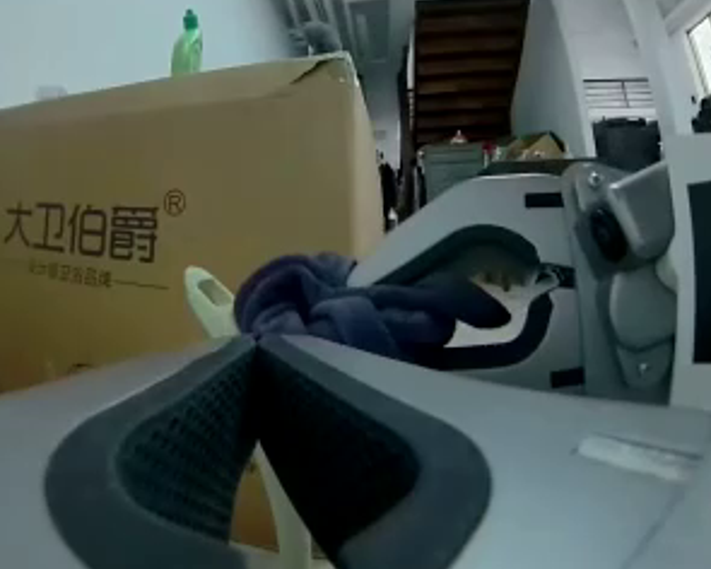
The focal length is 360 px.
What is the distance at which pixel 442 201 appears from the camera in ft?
0.53

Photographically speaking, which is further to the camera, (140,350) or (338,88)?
(140,350)

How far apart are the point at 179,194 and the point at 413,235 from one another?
35.2cm

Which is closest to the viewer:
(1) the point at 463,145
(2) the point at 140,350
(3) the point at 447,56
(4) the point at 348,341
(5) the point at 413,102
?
(4) the point at 348,341

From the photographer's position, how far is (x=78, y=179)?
41.2 centimetres

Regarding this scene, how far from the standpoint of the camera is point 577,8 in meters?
2.63

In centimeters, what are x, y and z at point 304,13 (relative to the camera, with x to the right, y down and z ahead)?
(-36.0, -248.0, 272.1)

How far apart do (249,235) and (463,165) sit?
9.505 feet

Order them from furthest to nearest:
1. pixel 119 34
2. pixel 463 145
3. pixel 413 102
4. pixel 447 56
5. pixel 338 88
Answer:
pixel 413 102 → pixel 447 56 → pixel 463 145 → pixel 119 34 → pixel 338 88

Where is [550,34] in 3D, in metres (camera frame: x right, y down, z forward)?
(2.001, -2.133, 2.840)

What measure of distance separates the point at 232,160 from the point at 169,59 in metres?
1.16

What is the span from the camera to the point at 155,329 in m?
0.43

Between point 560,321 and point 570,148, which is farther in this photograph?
point 570,148

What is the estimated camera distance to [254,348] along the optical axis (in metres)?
0.11

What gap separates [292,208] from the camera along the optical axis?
407 mm

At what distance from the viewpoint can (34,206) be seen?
0.43 meters

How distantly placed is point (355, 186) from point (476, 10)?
3900mm

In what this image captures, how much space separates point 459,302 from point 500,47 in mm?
4387

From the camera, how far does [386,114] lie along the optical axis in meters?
4.37

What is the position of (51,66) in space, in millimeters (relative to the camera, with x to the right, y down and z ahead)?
(-760, -507, 587)

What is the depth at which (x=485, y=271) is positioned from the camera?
16.8cm

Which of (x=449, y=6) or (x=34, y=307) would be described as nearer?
(x=34, y=307)

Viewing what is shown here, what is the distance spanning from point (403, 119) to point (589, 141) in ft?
7.33
